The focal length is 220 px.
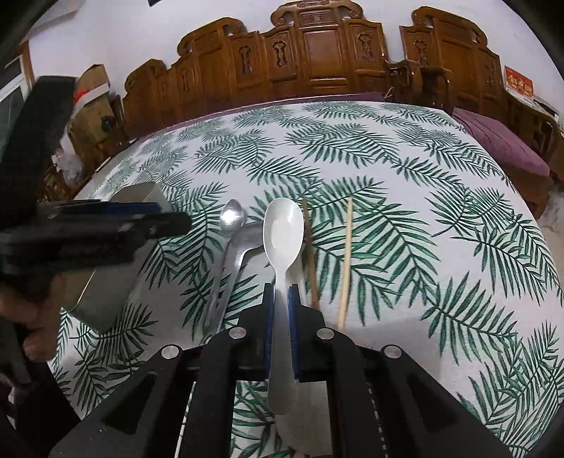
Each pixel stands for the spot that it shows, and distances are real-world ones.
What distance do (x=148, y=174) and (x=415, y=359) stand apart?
577 millimetres

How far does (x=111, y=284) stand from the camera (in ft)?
0.59

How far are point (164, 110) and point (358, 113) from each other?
155.7cm

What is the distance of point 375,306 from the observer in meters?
0.15

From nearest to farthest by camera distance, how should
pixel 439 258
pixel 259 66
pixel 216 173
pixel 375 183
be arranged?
pixel 439 258
pixel 375 183
pixel 216 173
pixel 259 66

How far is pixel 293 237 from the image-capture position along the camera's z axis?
0.16m

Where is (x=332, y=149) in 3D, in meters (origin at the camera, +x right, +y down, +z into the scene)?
(0.081, -0.138, 0.314)

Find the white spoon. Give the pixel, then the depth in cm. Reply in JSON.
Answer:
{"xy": [282, 229], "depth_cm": 16.9}

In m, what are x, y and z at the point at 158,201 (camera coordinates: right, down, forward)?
(-0.160, -0.047, 0.251)

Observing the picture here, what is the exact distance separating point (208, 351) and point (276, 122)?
0.49 m

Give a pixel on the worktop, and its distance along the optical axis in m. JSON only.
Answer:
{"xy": [387, 169], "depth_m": 0.258}

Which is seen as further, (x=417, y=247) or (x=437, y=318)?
(x=417, y=247)

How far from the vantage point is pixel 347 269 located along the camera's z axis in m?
0.17

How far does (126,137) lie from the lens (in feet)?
4.92

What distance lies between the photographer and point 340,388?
5.2 cm

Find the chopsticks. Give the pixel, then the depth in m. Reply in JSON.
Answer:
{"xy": [347, 260], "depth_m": 0.177}

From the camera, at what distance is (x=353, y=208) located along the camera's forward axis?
0.724 ft

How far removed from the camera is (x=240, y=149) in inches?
14.87

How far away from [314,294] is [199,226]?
16.5 centimetres

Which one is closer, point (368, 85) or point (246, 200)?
point (246, 200)
